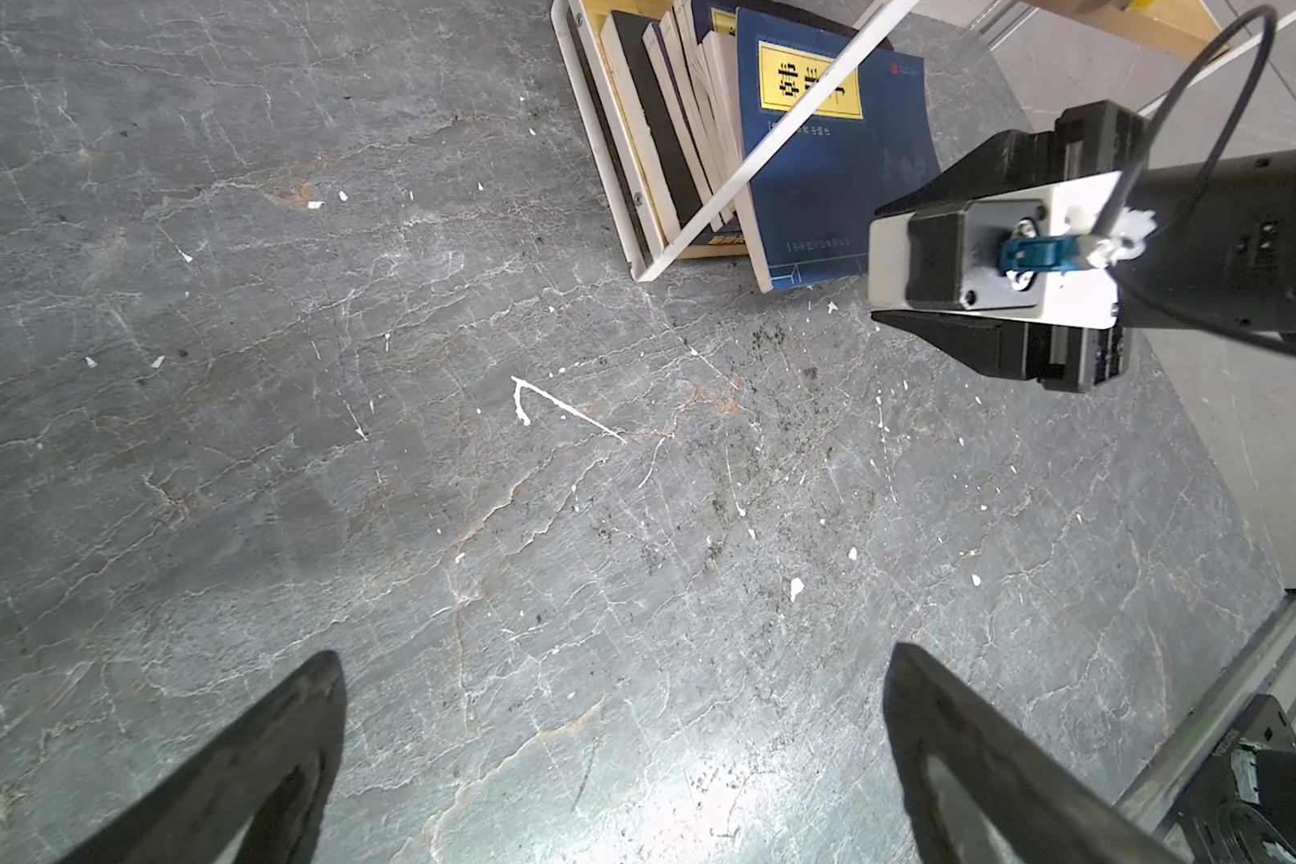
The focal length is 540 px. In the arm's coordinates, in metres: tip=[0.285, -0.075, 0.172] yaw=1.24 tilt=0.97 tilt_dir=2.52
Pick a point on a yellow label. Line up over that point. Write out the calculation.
Yellow label: pixel (789, 68)
Going straight down, the gripper lands at: (469, 671)
Error right in the image ≈ 0.129 m
Error up in the image ≈ 0.280 m
Image right, in the arm's axes = (cos(yaw), sin(yaw)) = (cos(1.24), sin(1.24)) = (0.325, 0.946)
Image up, in the arm's axes = (-sin(yaw), cos(yaw)) = (-0.946, 0.325)
Move = error right × image right + error up × image up = 0.129 × (0.325, 0.946) + 0.280 × (-0.946, 0.325) = (-0.223, 0.213) m
Target = tip + move = (0.285, -0.075) + (-0.223, 0.213) = (0.062, 0.138) m
Length of the move = √((-0.223)² + 0.213²) = 0.308 m
Lined up before the move (within 0.02 m)? 0.308 ≥ 0.02, so no
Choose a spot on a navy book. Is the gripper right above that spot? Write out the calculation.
Navy book: pixel (858, 155)
Going straight down, the gripper lands at: (469, 671)
Error right in the image ≈ 0.199 m
Error up in the image ≈ 0.268 m
Image right, in the arm's axes = (cos(yaw), sin(yaw)) = (cos(1.24), sin(1.24)) = (0.325, 0.946)
Image up, in the arm's axes = (-sin(yaw), cos(yaw)) = (-0.946, 0.325)
Move = error right × image right + error up × image up = 0.199 × (0.325, 0.946) + 0.268 × (-0.946, 0.325) = (-0.189, 0.275) m
Target = tip + move = (0.285, -0.075) + (-0.189, 0.275) = (0.096, 0.200) m
Length of the move = √((-0.189)² + 0.275²) = 0.334 m
Lined up (within 0.02 m)? 0.334 ≥ 0.02, so no
